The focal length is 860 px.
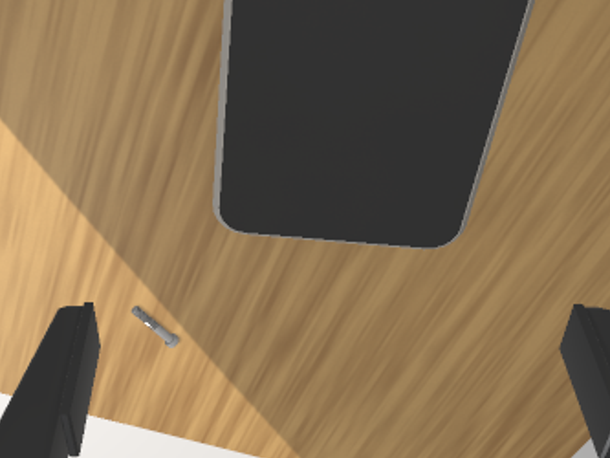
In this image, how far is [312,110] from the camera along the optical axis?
0.224 m

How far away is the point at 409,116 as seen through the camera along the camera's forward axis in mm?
225

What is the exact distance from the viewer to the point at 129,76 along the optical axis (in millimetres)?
226

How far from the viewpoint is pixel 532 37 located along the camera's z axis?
8.70 inches

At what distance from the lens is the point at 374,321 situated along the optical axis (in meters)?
0.283

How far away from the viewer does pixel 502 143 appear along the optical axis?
0.789 feet

